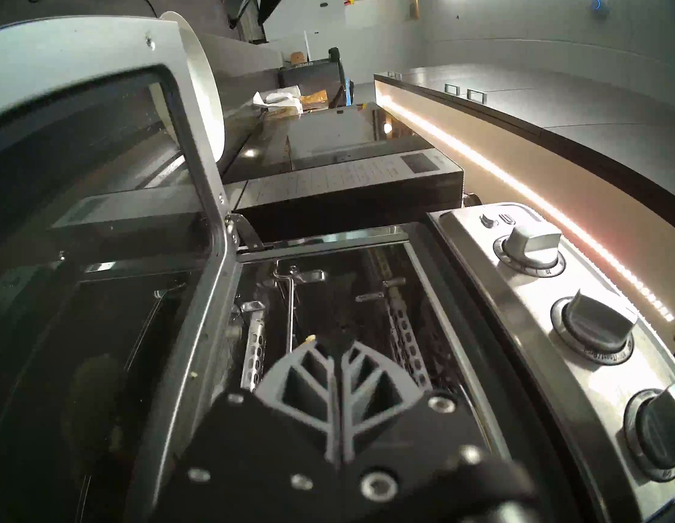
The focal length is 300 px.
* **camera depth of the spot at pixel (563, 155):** 50.5 centimeters
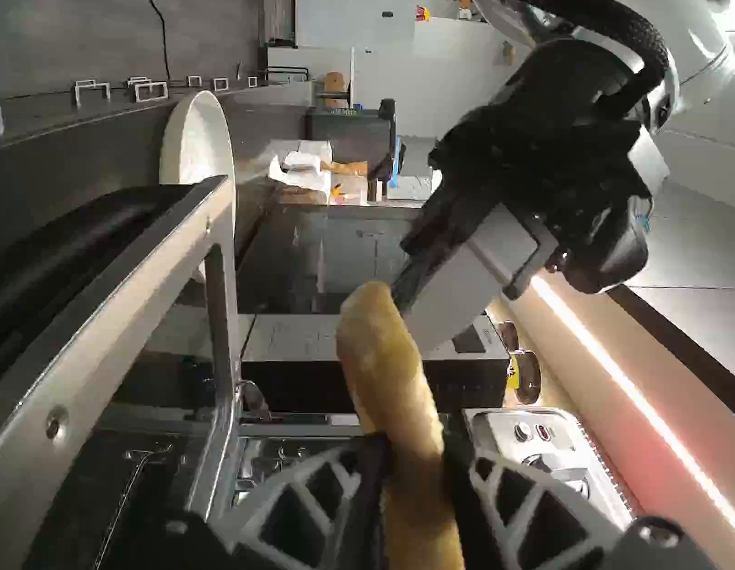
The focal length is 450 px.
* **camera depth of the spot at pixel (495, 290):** 16.6 centimeters
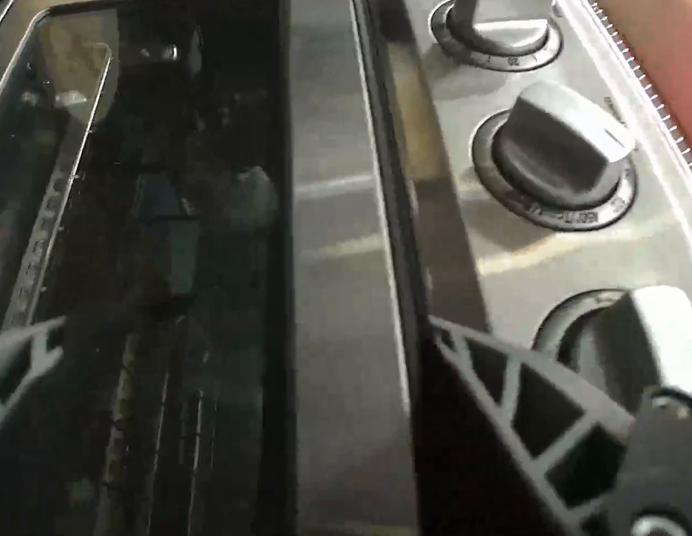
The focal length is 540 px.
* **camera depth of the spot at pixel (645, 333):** 12.3 centimeters
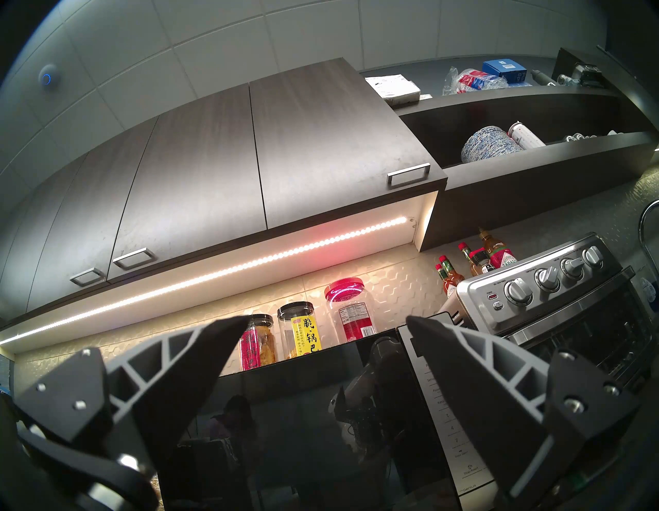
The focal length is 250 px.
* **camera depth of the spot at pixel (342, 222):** 64.5 centimeters
